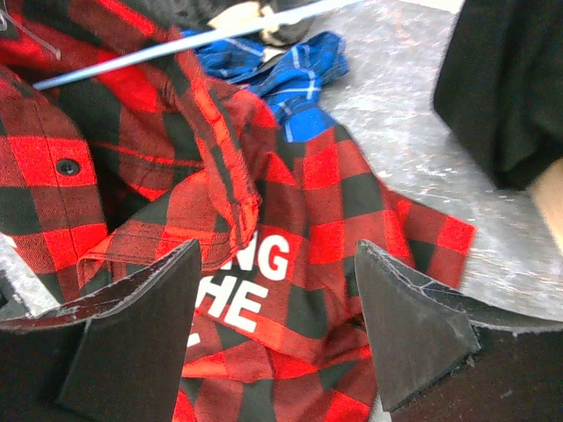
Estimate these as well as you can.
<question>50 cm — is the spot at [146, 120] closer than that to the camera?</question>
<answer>Yep</answer>
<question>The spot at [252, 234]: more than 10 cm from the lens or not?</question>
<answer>Yep</answer>
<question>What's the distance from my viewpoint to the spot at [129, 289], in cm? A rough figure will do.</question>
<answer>9</answer>
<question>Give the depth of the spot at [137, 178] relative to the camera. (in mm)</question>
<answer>273</answer>
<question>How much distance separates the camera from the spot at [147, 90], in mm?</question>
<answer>236</answer>
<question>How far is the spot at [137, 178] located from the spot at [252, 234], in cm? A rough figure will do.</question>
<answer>13</answer>
